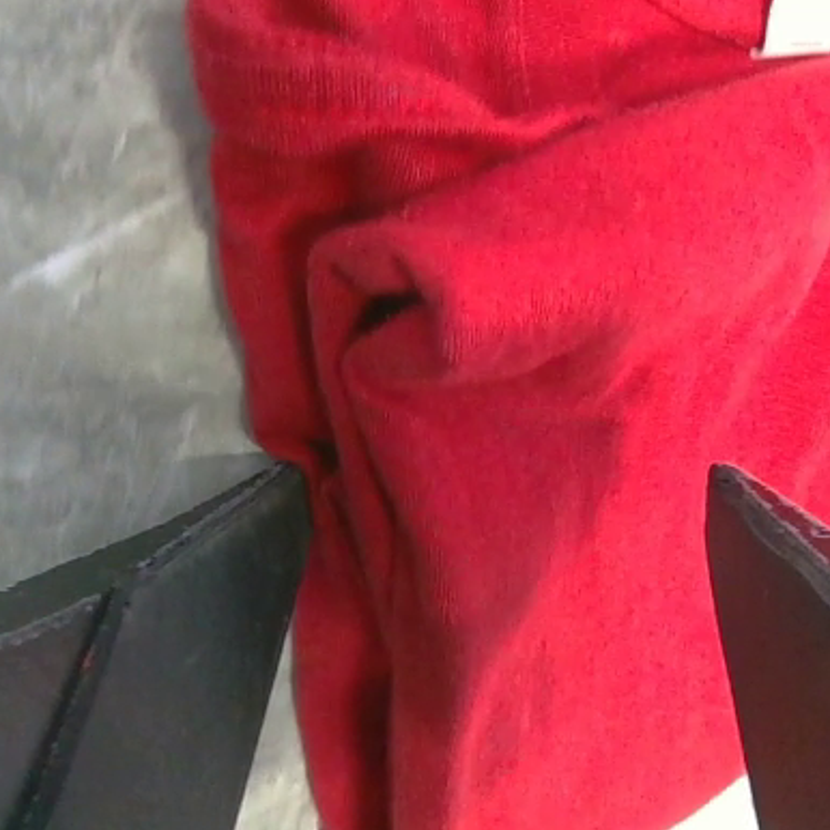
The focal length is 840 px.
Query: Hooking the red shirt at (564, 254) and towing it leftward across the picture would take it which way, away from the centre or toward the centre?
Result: Toward the centre.
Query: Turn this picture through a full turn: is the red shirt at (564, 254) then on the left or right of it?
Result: Right.
